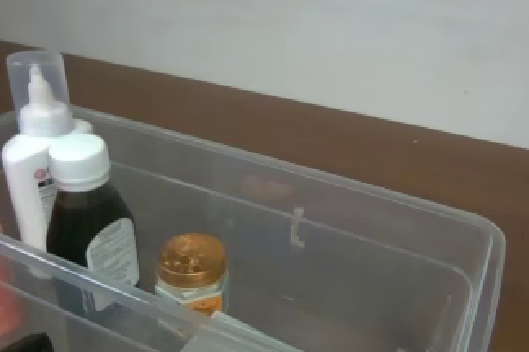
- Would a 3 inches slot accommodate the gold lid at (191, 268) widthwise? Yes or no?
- Yes.
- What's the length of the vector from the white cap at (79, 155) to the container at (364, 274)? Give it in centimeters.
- Approximately 17 centimeters.
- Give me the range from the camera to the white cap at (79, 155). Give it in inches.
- Approximately 11 inches.
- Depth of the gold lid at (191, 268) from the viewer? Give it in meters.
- Approximately 0.31 meters.
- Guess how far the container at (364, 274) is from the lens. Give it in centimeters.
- Approximately 31 centimeters.
